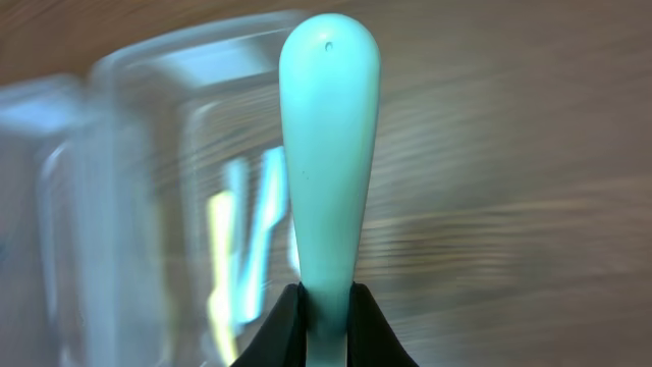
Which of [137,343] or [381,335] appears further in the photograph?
[137,343]

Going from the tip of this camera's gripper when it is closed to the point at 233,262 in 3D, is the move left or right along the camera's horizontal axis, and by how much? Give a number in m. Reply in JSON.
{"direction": "left", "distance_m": 0.089}

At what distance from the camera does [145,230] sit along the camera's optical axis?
0.373 m

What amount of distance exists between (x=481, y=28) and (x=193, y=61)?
26.0 cm

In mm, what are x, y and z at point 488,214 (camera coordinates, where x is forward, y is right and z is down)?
(288, 145, 28)

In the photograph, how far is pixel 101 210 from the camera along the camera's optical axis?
390 mm

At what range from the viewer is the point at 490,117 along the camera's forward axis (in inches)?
11.47

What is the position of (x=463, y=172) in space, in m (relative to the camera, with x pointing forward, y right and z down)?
(0.295, 0.125, -0.008)

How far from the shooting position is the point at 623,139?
0.266 m

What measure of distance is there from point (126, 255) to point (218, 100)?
20.7 cm

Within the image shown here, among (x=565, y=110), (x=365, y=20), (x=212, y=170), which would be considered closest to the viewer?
(x=565, y=110)

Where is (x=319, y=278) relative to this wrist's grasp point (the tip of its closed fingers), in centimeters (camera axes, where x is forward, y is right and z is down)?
(-0.9, -0.1, -1.0)

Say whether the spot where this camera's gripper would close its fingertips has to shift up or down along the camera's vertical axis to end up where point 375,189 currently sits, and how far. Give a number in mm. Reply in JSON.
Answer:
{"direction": "up", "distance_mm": 28}

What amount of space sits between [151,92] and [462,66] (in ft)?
1.073

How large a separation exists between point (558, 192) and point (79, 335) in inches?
20.75

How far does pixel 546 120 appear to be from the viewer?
0.280m

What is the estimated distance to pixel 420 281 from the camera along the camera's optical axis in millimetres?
298

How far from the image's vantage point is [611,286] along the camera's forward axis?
0.262 m

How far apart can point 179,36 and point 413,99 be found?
0.207 m

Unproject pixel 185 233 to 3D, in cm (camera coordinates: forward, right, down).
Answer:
(35.9, -15.0, 5.6)

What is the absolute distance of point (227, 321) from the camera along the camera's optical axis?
33.4 centimetres

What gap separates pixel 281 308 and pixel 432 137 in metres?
0.261

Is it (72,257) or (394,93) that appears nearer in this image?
(394,93)

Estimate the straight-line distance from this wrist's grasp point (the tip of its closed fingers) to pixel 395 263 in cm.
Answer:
22.4

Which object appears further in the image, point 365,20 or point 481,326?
point 365,20

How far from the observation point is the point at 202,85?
337 millimetres

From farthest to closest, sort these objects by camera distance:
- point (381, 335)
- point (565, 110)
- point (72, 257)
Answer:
point (72, 257) > point (565, 110) > point (381, 335)
